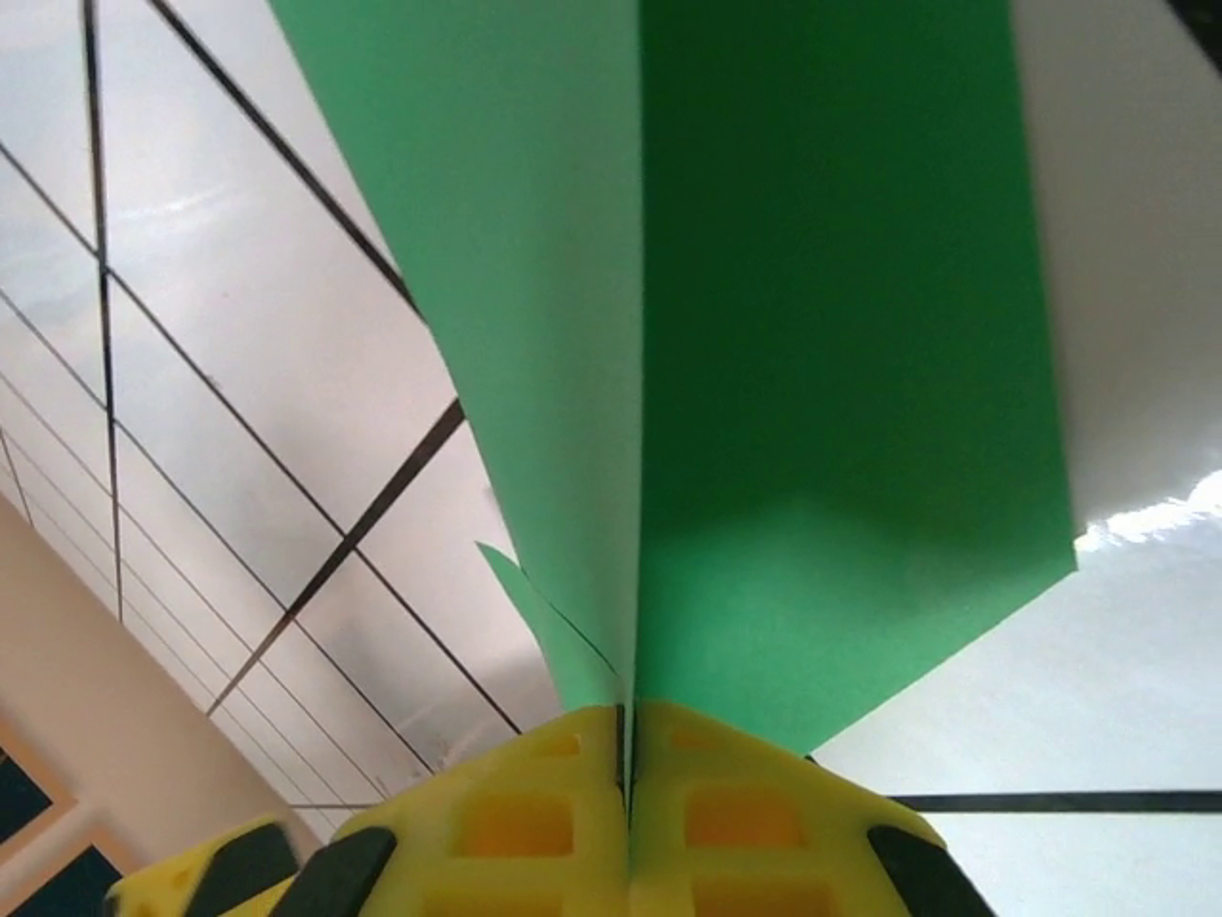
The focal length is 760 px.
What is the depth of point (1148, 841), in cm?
10.0
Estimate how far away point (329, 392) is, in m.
0.17
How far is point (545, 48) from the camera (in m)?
0.08
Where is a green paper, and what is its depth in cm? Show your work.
Position in the image: (854, 505)
Opposite edges: (647, 373), (1053, 376)
Size in the image = sqrt((1053 - 647)^2 + (376 - 373)^2) = 406 px
Physical size ≈ 4.5 cm
Depth = focal length * physical size / size in the image = 760 * 4.5 / 406 = 8.4 cm
